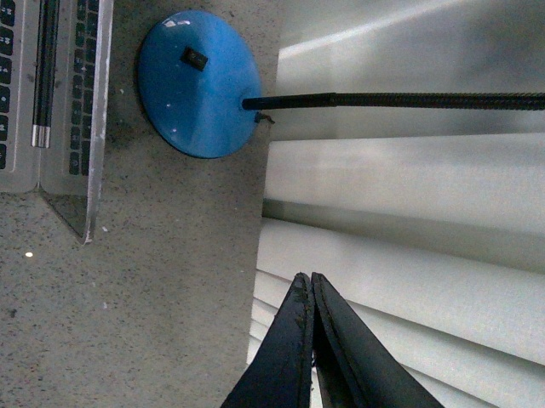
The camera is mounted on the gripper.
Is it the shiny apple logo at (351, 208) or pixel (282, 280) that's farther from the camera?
no shiny apple logo visible
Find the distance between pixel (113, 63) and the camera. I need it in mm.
282
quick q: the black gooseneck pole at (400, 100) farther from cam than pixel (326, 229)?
nope
